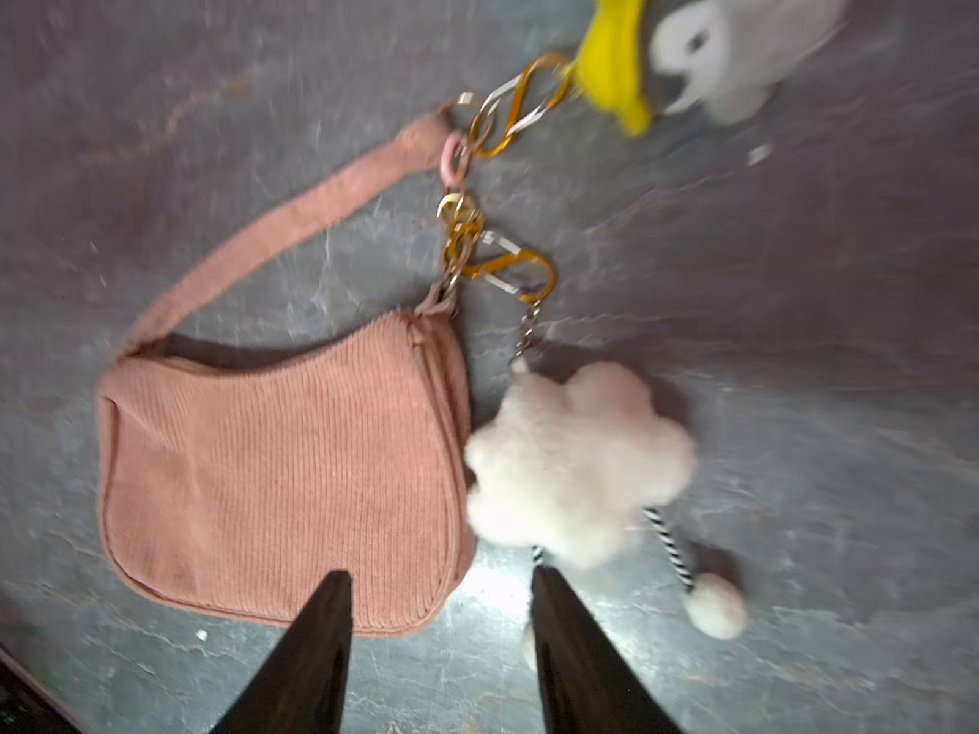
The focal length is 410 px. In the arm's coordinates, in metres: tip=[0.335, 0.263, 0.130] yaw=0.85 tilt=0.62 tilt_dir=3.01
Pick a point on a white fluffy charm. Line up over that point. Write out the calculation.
White fluffy charm: at (574, 463)
Where the gripper would land: (510, 501)
Offset right in the image ~ 0.025 m
Offset up in the image ~ 0.015 m
Image right, in the arm's axes = (cos(yaw), sin(yaw)) = (cos(0.85), sin(0.85)) = (0.660, 0.751)
Image up, in the arm's axes = (-sin(yaw), cos(yaw)) = (-0.751, 0.660)
Move = offset right * image right + offset up * image up = 0.025 * (0.660, 0.751) + 0.015 * (-0.751, 0.660) = (0.005, 0.029) m
Target = tip + move = (0.335, 0.263) + (0.005, 0.029) = (0.340, 0.292) m
Length of the move = sqrt(0.005**2 + 0.029**2) = 0.029 m
Already lined up (within 0.02 m)? 0.029 >= 0.02, so no
